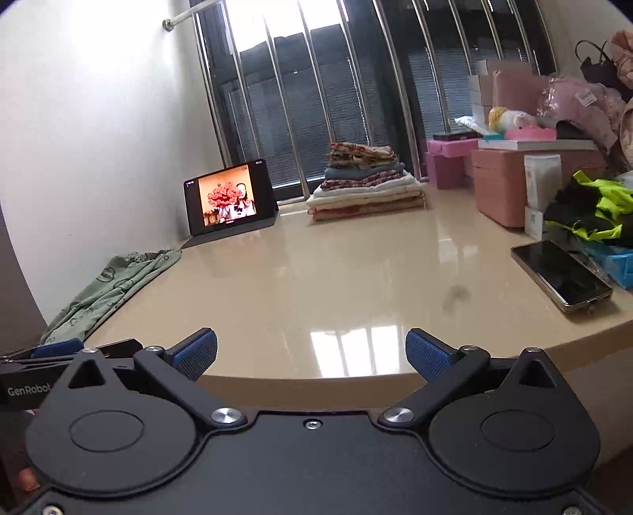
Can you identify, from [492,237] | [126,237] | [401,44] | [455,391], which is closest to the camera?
[455,391]

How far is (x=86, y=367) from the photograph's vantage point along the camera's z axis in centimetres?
6.7

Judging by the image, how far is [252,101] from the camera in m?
1.012

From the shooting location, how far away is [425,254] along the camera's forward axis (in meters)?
0.422

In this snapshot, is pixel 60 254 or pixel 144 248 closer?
pixel 60 254

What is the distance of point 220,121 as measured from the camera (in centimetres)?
103.9

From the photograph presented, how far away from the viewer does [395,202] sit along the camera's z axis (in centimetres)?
69.0

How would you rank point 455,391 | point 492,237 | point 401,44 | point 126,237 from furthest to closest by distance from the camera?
point 401,44
point 126,237
point 492,237
point 455,391

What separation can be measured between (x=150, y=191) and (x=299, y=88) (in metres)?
0.633

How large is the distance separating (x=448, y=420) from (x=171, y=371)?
2.85 inches

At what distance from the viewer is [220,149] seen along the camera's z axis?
1109 mm

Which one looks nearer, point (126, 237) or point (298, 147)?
point (126, 237)

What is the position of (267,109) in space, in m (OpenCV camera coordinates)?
(-0.172, -0.566, 1.018)

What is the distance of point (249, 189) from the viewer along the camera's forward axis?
868mm

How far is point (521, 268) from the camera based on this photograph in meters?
0.314

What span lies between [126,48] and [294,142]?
701 mm

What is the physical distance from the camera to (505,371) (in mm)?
74

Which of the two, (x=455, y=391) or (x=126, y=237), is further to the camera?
(x=126, y=237)

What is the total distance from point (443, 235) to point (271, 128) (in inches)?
32.64

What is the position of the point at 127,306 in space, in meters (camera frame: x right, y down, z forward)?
(-0.361, 0.095, 0.487)

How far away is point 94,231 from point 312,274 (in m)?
0.555

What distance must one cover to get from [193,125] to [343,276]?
944 millimetres

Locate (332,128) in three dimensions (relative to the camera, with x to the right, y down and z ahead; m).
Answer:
(0.068, -0.453, 0.958)
